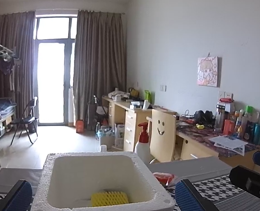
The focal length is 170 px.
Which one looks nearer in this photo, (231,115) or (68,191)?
(68,191)

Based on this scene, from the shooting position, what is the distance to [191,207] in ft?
0.280

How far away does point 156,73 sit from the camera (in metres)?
2.618

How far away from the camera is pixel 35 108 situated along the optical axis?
3397 mm

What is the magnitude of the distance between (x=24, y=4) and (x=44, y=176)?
424.7 centimetres

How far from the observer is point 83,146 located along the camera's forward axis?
2672 millimetres

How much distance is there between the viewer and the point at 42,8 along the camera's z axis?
10.063 ft

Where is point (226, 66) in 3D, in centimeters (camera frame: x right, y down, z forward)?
(88.0, -37.3, 137.3)

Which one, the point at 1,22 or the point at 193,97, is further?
the point at 1,22

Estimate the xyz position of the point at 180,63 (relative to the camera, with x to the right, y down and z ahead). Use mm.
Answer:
(630, -526, 2041)

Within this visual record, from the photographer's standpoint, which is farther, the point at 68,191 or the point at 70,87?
the point at 70,87

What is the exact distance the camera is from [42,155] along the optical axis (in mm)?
2121

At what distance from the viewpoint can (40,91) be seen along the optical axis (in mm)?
3463

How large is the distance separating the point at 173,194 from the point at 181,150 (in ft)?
2.480

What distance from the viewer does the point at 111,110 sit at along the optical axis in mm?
2907

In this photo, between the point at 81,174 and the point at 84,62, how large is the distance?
3.566 metres

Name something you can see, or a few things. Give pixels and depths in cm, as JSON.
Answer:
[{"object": "yellow sponge", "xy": [109, 199], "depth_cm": 26.9}]

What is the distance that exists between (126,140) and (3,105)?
7.971 feet
